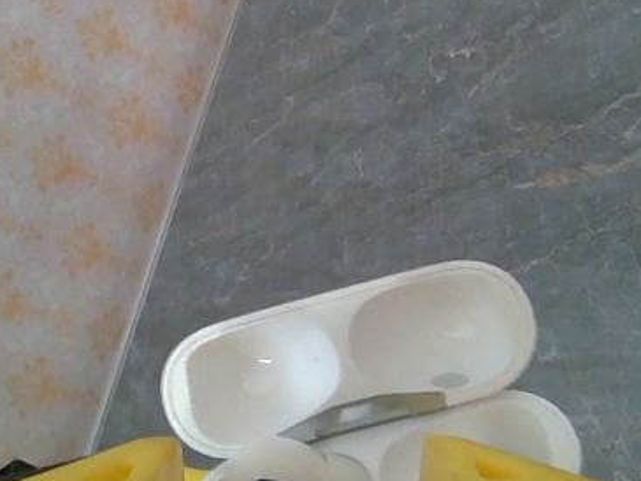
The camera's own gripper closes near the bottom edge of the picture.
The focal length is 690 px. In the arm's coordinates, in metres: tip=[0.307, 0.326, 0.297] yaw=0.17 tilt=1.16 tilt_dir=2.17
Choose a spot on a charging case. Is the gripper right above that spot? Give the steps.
Charging case: at (446, 329)
Spot straight below the gripper: (342, 475)
Gap right in the image ≈ 0.011 m
Gap up in the image ≈ 0.023 m
Image right, in the arm's axes = (cos(yaw), sin(yaw)) = (cos(0.17), sin(0.17)) = (0.986, 0.169)
Image up, in the arm's axes = (-sin(yaw), cos(yaw)) = (-0.169, 0.986)
Move = gap right × image right + gap up × image up = 0.011 × (0.986, 0.169) + 0.023 × (-0.169, 0.986) = (0.007, 0.025) m
Target = tip + move = (0.307, 0.326) + (0.007, 0.025) = (0.314, 0.351) m
Length of the move = √(0.007² + 0.025²) = 0.026 m
Lined up (within 0.02 m)? 0.026 ≥ 0.02, so no
